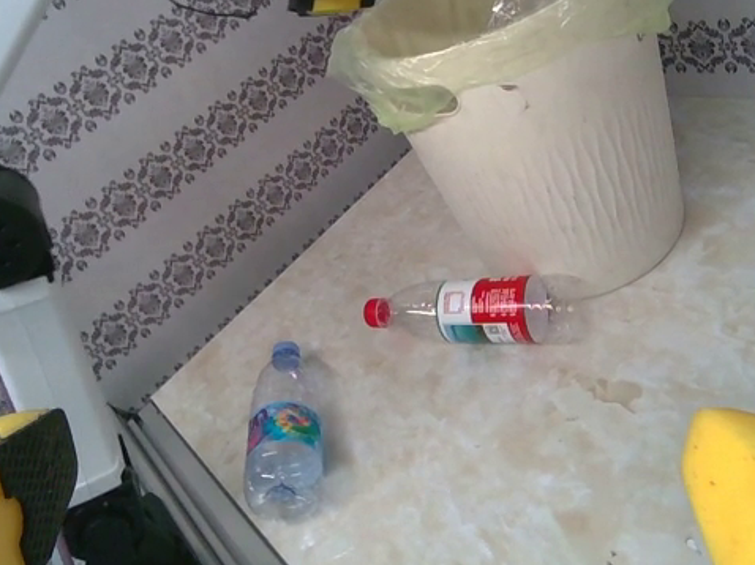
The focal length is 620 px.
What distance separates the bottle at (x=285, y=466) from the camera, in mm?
About 539 millimetres
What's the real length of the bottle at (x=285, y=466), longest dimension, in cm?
About 18.7 centimetres
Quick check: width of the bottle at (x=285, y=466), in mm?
About 65 millimetres
